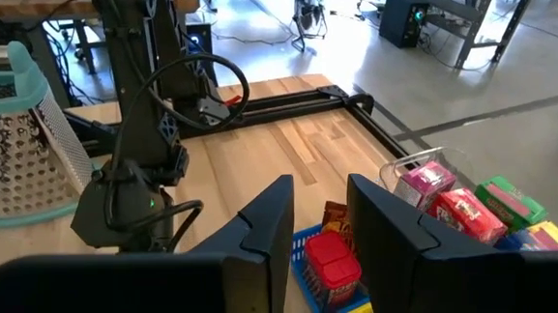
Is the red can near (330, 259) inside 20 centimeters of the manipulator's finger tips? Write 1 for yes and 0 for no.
0

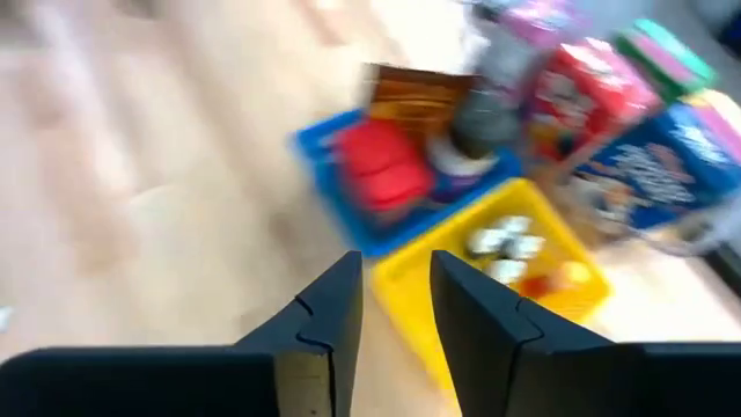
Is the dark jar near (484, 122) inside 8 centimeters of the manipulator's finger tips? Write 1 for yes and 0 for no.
0

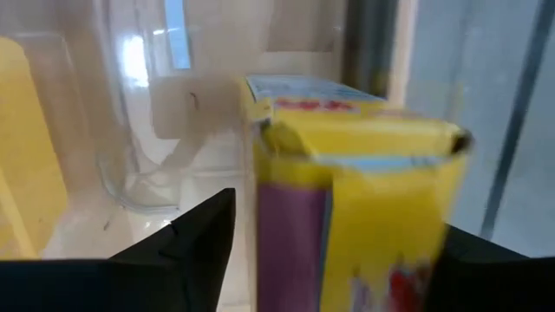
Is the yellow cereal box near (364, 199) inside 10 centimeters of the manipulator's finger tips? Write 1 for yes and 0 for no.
1

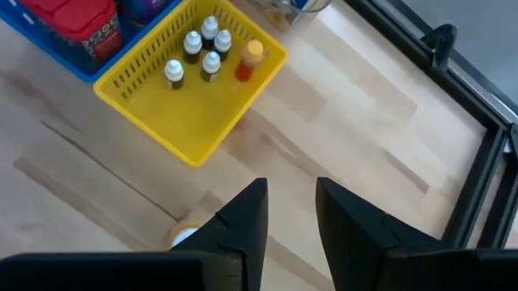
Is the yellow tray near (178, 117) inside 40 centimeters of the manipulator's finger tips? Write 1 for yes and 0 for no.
1

